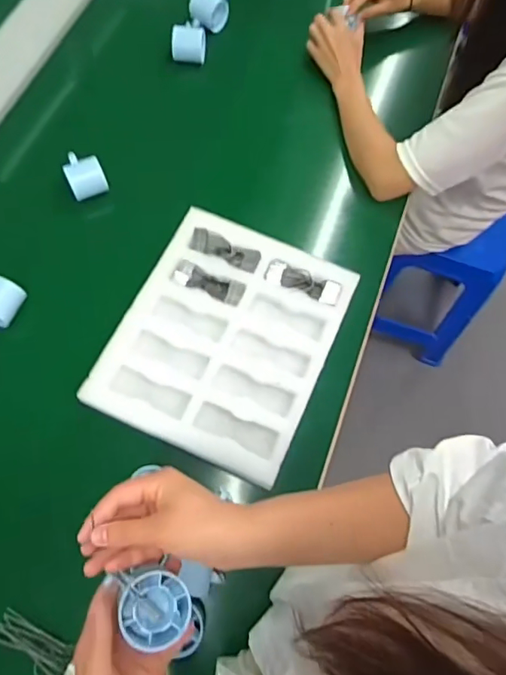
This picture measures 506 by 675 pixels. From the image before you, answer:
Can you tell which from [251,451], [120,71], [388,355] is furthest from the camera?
[388,355]

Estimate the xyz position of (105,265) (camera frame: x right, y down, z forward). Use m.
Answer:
(-0.286, -0.139, 0.983)

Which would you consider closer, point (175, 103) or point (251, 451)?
point (251, 451)

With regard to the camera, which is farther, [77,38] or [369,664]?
[77,38]

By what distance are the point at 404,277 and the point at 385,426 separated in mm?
486

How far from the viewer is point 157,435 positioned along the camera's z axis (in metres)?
0.644

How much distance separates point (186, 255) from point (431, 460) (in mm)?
487

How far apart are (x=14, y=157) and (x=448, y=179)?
2.359 feet

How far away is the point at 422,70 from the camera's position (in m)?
1.320

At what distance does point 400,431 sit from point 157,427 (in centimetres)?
117.0

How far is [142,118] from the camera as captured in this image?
3.112 feet

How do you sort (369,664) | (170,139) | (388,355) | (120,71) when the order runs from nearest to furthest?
(369,664) → (120,71) → (170,139) → (388,355)

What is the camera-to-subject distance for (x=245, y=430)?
2.193 feet

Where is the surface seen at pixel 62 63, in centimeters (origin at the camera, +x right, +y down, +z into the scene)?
(-34.0, -48.9, 90.7)

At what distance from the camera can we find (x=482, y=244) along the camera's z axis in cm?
114.7

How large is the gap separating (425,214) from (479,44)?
14.38 inches

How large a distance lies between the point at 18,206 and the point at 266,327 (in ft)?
1.625

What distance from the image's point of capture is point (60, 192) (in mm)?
903

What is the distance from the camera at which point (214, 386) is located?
2.239 feet

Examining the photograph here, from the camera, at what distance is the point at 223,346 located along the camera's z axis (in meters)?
0.702

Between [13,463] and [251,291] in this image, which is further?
[13,463]

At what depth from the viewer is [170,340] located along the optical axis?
2.308ft

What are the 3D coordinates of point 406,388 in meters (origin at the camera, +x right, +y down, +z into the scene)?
(0.484, 0.160, 1.603)
